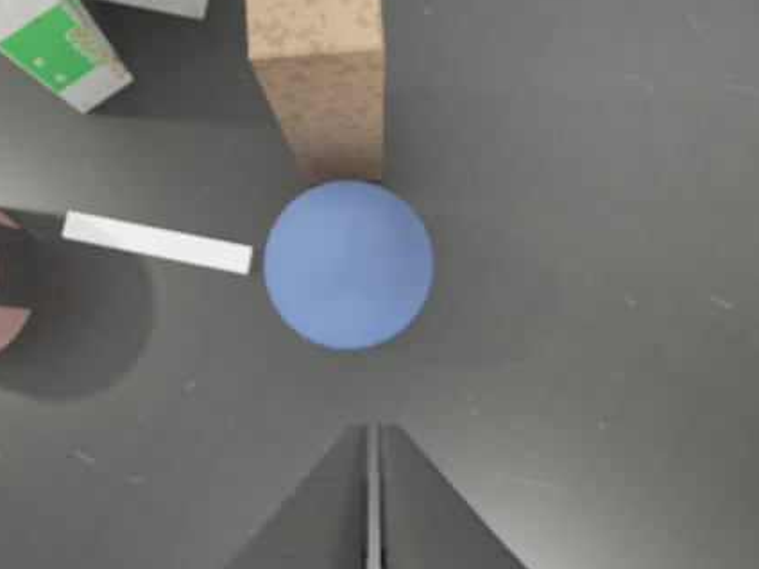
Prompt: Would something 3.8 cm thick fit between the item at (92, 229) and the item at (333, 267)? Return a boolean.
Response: False

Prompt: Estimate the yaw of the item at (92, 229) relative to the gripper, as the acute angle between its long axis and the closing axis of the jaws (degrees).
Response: 12 deg

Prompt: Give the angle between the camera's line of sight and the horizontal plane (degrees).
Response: 84 deg

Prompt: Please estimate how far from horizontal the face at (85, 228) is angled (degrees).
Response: 1 deg

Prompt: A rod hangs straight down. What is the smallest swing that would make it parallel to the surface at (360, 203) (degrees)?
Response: 52 deg

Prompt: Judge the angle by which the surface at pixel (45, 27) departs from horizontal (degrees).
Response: 90 deg

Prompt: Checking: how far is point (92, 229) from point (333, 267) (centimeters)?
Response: 11.4 cm

